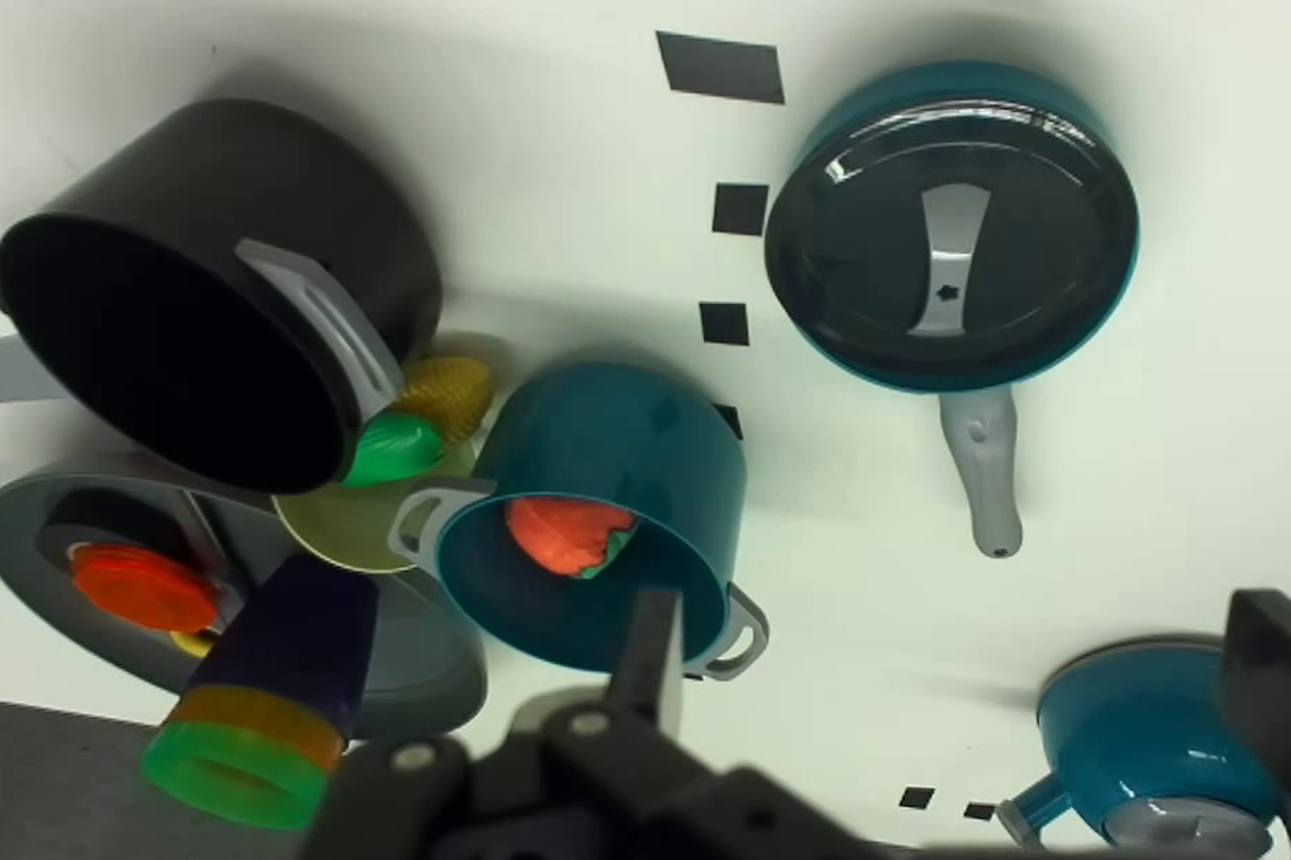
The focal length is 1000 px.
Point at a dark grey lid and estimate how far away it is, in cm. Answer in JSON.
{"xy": [864, 275], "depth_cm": 33.0}
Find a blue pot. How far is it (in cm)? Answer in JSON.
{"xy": [640, 445], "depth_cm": 36.6}
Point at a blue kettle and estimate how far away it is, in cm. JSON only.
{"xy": [1132, 726], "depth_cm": 46.8}
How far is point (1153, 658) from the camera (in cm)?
48.8
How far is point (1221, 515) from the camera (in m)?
0.43
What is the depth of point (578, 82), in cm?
32.0
